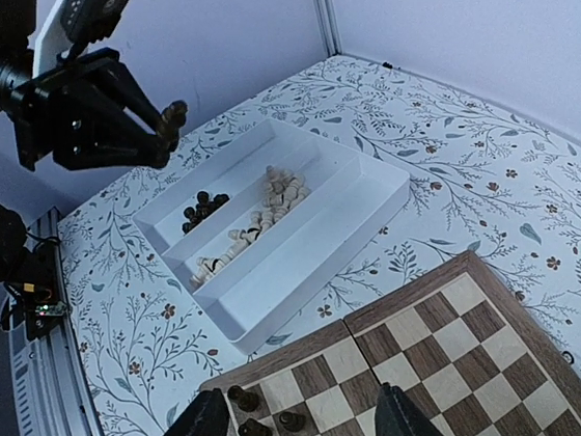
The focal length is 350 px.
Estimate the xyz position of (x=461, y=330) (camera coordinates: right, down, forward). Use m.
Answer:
(0.142, 0.093, 0.261)

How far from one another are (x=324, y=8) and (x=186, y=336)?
74.3cm

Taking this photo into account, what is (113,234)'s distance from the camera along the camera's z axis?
50.1cm

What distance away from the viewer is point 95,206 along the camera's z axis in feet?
1.88

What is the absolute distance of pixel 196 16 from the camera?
601mm

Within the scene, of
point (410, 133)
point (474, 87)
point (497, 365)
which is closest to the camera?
point (497, 365)

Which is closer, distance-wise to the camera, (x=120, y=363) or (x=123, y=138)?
(x=123, y=138)

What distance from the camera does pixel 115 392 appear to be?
31.8 cm

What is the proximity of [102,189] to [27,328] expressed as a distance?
0.34 metres

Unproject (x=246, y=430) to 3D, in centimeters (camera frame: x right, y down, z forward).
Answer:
(-3.1, 14.7, 21.5)

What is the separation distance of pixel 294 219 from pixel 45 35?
30.5cm

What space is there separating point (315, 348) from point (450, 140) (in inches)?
13.81

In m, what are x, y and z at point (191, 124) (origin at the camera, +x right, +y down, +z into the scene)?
(-0.211, -0.201, 0.719)

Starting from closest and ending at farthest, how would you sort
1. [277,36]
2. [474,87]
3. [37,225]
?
[474,87], [37,225], [277,36]

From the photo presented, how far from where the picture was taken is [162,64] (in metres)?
0.62

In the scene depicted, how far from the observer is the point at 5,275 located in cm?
37.0

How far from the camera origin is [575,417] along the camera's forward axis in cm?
17.9

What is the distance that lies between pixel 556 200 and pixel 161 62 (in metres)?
0.69

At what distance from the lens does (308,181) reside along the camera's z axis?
0.47 metres

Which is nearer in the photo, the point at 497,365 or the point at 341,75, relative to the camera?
the point at 497,365

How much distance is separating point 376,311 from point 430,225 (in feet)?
0.44

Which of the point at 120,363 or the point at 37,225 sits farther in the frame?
the point at 37,225

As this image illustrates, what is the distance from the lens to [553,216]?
1.095 feet
